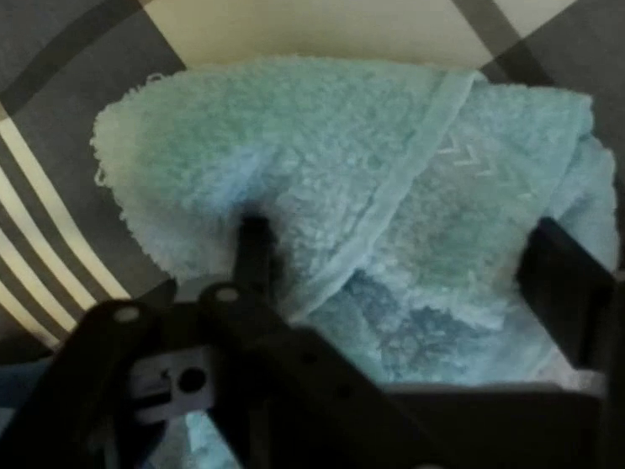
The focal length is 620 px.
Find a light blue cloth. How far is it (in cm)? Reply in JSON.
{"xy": [365, 174], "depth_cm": 15.0}
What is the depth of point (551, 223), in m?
0.154
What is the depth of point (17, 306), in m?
0.206
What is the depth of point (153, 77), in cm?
19.1
